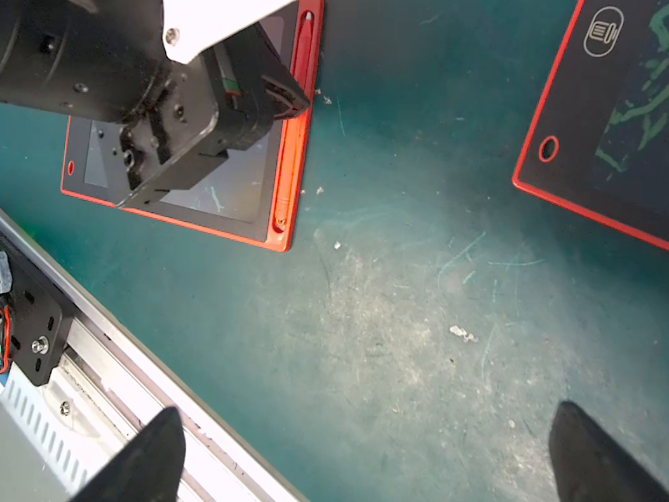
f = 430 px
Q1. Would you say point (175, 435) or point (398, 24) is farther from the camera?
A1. point (398, 24)

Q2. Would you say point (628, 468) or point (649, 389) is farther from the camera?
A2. point (649, 389)

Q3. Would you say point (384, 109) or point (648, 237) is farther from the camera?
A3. point (384, 109)

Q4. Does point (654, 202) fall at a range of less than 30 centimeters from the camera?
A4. yes

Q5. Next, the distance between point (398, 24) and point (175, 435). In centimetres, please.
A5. approx. 20.5 centimeters

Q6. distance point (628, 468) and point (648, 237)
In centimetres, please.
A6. approx. 13.2 centimeters

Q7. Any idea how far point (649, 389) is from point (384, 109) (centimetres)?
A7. approx. 17.0 centimeters

